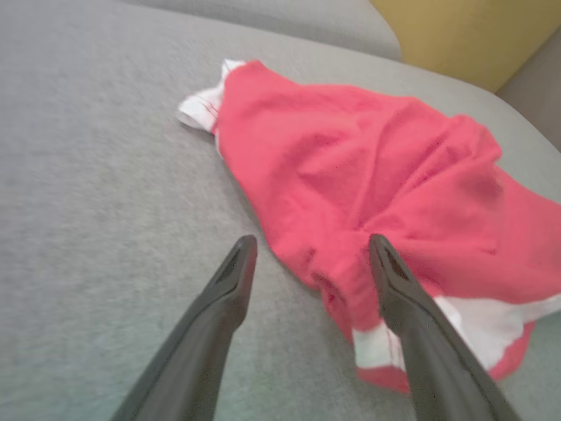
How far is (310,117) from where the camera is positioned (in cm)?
16.7

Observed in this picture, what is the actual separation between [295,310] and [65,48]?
23.4cm

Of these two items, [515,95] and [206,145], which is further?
[515,95]

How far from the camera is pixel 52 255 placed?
0.126 m

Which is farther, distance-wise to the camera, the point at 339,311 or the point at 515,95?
the point at 515,95

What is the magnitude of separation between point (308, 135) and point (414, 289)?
0.105 metres

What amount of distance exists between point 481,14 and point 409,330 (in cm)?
74.8

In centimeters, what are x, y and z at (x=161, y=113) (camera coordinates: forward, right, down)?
(19.2, -7.5, -6.2)

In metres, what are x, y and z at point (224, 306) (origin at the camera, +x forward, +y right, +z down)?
(0.074, -0.014, 0.025)

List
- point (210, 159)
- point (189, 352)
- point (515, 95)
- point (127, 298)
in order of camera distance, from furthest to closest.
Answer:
point (515, 95) → point (210, 159) → point (127, 298) → point (189, 352)

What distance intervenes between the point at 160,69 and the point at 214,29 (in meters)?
0.107

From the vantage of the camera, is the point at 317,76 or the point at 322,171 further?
the point at 317,76

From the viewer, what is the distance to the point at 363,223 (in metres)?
0.143

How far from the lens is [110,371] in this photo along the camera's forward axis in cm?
10.9

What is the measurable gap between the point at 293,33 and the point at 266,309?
51.8 centimetres

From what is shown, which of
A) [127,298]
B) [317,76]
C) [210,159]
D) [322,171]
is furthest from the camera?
[317,76]

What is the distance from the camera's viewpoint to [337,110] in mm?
176

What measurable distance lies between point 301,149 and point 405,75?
1.075 ft

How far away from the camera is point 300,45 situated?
33.7 centimetres

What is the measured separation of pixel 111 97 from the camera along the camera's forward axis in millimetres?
189

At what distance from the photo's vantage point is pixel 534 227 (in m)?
0.218

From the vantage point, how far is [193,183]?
166 millimetres

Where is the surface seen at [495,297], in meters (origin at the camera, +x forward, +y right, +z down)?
(0.139, 0.117, 0.047)
